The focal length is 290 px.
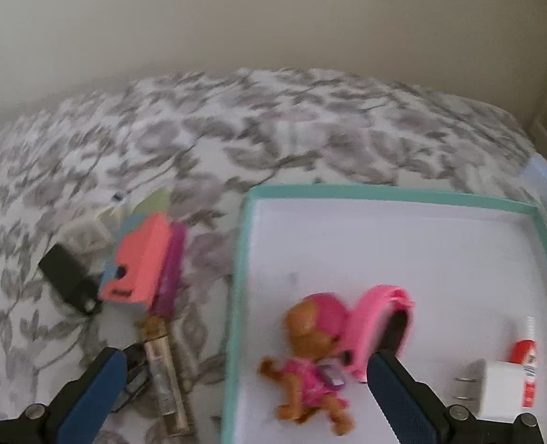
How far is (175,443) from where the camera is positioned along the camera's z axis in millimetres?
135

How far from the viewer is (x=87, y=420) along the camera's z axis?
0.057 meters

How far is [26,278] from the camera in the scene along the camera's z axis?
0.696 feet

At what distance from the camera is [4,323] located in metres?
0.181

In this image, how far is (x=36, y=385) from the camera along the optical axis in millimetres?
149

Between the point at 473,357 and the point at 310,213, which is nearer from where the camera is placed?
the point at 473,357

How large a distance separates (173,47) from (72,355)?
0.486 metres

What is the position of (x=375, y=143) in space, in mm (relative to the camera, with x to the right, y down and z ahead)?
(106, -84, 282)

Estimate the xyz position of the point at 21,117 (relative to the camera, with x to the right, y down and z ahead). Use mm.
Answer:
(-620, -303, 497)

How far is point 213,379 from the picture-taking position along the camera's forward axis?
162 mm

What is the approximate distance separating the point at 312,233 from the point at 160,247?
0.367ft

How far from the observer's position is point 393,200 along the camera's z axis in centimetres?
22.0

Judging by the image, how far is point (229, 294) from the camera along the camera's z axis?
0.198m

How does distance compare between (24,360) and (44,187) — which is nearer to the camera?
(24,360)

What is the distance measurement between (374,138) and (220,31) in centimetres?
31.5

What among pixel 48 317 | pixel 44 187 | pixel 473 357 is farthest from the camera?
pixel 44 187

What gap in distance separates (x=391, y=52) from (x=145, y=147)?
395 millimetres

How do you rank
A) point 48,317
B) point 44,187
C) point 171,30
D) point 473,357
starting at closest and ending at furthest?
point 473,357 < point 48,317 < point 44,187 < point 171,30

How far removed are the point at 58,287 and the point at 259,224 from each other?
0.534 feet

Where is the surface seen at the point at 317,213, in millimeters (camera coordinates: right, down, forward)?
(35, -8, 232)

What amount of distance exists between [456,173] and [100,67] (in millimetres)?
616

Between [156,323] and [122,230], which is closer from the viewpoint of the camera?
[156,323]

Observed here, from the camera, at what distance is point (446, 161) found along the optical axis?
271mm
